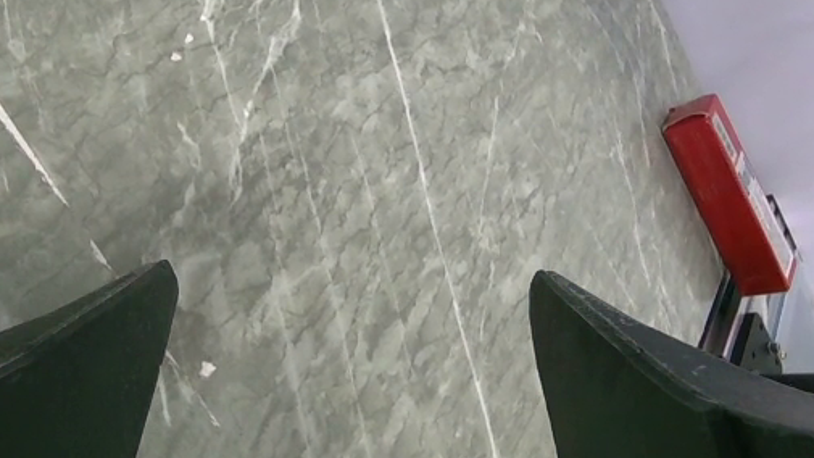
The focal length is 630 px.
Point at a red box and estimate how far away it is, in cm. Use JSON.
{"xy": [740, 220], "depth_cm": 54.9}
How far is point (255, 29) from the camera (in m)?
0.278
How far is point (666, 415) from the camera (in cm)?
8.0
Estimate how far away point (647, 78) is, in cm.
55.4
